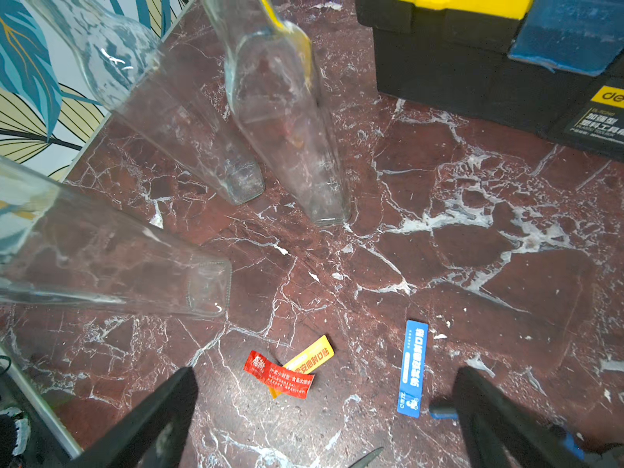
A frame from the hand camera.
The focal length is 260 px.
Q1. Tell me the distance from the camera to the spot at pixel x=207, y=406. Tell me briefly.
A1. Its depth is about 30.1 cm.

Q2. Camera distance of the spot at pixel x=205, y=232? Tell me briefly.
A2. That's 36.5 cm.

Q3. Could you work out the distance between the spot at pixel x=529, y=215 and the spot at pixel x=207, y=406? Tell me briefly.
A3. Around 39.9 cm.

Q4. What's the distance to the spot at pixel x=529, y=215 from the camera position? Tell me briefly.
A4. Estimated at 26.8 cm.

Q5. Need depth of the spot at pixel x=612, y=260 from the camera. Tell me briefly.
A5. Estimated at 23.9 cm.

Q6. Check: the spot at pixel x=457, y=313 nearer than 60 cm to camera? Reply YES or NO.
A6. YES

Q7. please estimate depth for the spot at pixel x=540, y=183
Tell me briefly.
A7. It's roughly 27.4 cm from the lens.

